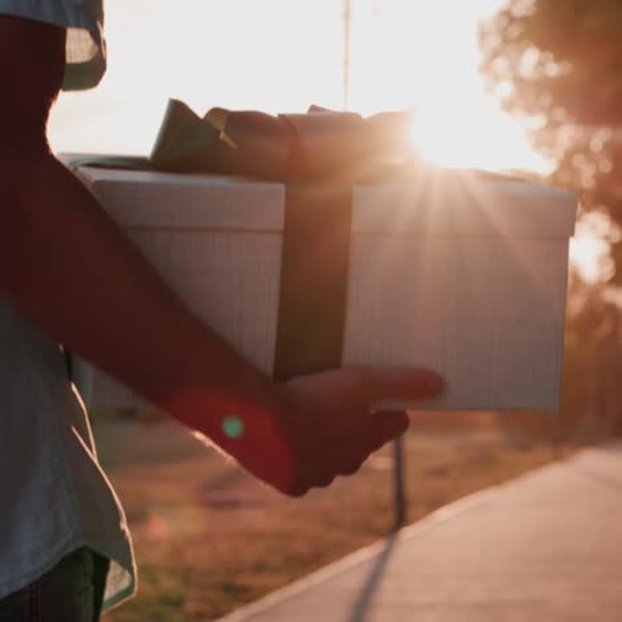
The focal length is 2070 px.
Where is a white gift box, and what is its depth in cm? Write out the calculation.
Position in the image: (402, 275)
Edges: (79, 176), (565, 299)
Size in pixels = sqrt((565 - 79)^2 + (299 - 176)^2) = 501 px
Real size ≈ 35.4 cm
Depth = focal length * real size / size in pixels = 2070 * 35.4 / 501 = 146.3 cm
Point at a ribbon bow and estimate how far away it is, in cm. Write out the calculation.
Position in the image: (281, 145)
Edges: (156, 142), (411, 148)
Size in pixels = sqrt((411 - 156)^2 + (148 - 142)^2) = 255 px
Real size ≈ 17.8 cm
Depth = focal length * real size / size in pixels = 2070 * 17.8 / 255 = 144.5 cm
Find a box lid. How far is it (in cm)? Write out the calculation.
Position in the image: (370, 204)
Edges: (91, 188), (573, 211)
Size in pixels = sqrt((573 - 91)^2 + (211 - 188)^2) = 483 px
Real size ≈ 34.0 cm
Depth = focal length * real size / size in pixels = 2070 * 34.0 / 483 = 145.7 cm
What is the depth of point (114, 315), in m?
1.214
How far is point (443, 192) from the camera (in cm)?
147.0
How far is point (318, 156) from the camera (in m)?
1.420
